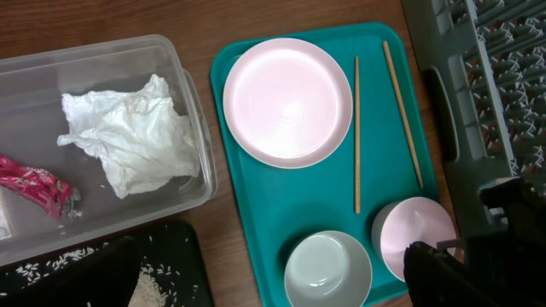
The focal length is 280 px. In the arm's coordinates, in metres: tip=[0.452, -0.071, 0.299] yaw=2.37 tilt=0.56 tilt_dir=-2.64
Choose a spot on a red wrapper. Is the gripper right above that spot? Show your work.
Red wrapper: at (31, 182)
Going straight down, the gripper lands at: (233, 194)
Gap right in the image ≈ -0.239 m
Gap up in the image ≈ 0.015 m
Image right, in the arm's axes = (cos(yaw), sin(yaw)) = (cos(2.37), sin(2.37)) = (-0.717, 0.697)
Image up, in the arm's axes = (-sin(yaw), cos(yaw)) = (-0.697, -0.717)
Move = gap right × image right + gap up × image up = -0.239 × (-0.717, 0.697) + 0.015 × (-0.697, -0.717) = (0.161, -0.177) m
New position = tip + move = (0.452, -0.071) + (0.161, -0.177) = (0.613, -0.248) m
Distance to move = √(0.161² + (-0.177)²) = 0.239 m
Lined up (within 0.02 m)? 0.239 ≥ 0.02, so no
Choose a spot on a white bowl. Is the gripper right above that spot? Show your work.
White bowl: at (328, 265)
Going straight down, the gripper lands at: (233, 194)
Gap right in the image ≈ 0.139 m
Gap up in the image ≈ -0.102 m
Image right, in the arm's axes = (cos(yaw), sin(yaw)) = (cos(2.37), sin(2.37)) = (-0.717, 0.697)
Image up, in the arm's axes = (-sin(yaw), cos(yaw)) = (-0.697, -0.717)
Move = gap right × image right + gap up × image up = 0.139 × (-0.717, 0.697) + (-0.102) × (-0.697, -0.717) = (-0.029, 0.170) m
New position = tip + move = (0.452, -0.071) + (-0.029, 0.170) = (0.423, 0.099) m
Distance to move = √((-0.029)² + 0.170²) = 0.172 m
Lined up (within 0.02 m)? 0.172 ≥ 0.02, so no
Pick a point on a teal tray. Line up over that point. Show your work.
Teal tray: at (294, 201)
Going straight down, the gripper lands at: (233, 194)
Gap right in the image ≈ 0.088 m
Gap up in the image ≈ -0.010 m
Image right, in the arm's axes = (cos(yaw), sin(yaw)) = (cos(2.37), sin(2.37)) = (-0.717, 0.697)
Image up, in the arm's axes = (-sin(yaw), cos(yaw)) = (-0.697, -0.717)
Move = gap right × image right + gap up × image up = 0.088 × (-0.717, 0.697) + (-0.010) × (-0.697, -0.717) = (-0.056, 0.069) m
New position = tip + move = (0.452, -0.071) + (-0.056, 0.069) = (0.396, -0.002) m
Distance to move = √((-0.056)² + 0.069²) = 0.089 m
Lined up before the move (within 0.02 m)? 0.089 ≥ 0.02, so no
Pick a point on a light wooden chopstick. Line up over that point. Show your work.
Light wooden chopstick: at (386, 43)
Going straight down, the gripper lands at: (233, 194)
Gap right in the image ≈ 0.235 m
Gap up in the image ≈ 0.241 m
Image right, in the arm's axes = (cos(yaw), sin(yaw)) = (cos(2.37), sin(2.37)) = (-0.717, 0.697)
Image up, in the arm's axes = (-sin(yaw), cos(yaw)) = (-0.697, -0.717)
Move = gap right × image right + gap up × image up = 0.235 × (-0.717, 0.697) + 0.241 × (-0.697, -0.717) = (-0.336, -0.009) m
New position = tip + move = (0.452, -0.071) + (-0.336, -0.009) = (0.116, -0.080) m
Distance to move = √((-0.336)² + (-0.009)²) = 0.336 m
Lined up before the move (within 0.02 m)? 0.336 ≥ 0.02, so no
